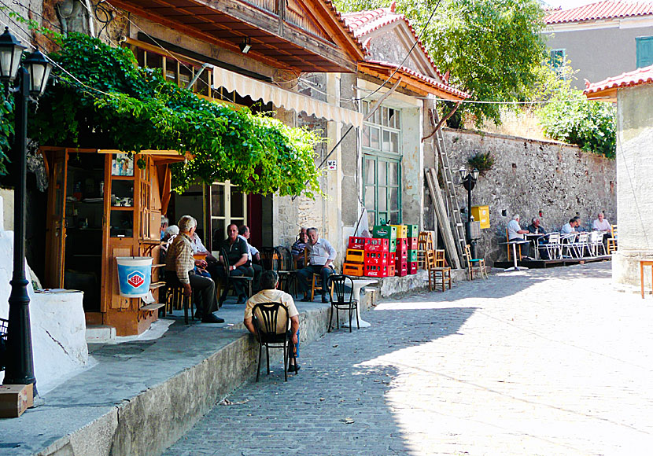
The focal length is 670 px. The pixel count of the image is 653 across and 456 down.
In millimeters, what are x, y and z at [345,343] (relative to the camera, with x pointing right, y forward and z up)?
(262, 9172, -1568)

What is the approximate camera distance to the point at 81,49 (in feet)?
21.5

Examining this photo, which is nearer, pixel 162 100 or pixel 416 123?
pixel 162 100

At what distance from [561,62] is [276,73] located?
22.8 m

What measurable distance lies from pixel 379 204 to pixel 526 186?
753 centimetres

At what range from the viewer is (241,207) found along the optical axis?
12.0 meters

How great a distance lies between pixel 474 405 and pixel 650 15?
1147 inches

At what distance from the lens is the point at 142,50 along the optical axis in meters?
9.46

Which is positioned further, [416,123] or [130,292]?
[416,123]

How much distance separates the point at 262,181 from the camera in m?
7.23

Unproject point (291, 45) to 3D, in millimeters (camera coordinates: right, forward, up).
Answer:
(-567, 10914, 2961)

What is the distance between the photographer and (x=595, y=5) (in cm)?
3219

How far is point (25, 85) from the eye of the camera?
15.4 ft

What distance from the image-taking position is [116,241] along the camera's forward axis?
7.02 metres

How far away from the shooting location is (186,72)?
1032cm

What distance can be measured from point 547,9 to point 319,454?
23592 mm

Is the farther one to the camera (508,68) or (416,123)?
(508,68)

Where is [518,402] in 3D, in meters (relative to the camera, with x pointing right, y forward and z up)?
(1.68, 5.90, -1.52)

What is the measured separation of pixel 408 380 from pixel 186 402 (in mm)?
2458

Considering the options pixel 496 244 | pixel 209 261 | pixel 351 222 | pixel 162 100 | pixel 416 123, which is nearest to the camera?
pixel 162 100

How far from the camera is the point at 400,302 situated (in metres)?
13.4

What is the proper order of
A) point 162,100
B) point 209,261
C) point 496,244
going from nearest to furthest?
1. point 162,100
2. point 209,261
3. point 496,244

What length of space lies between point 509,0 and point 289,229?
12.2 m
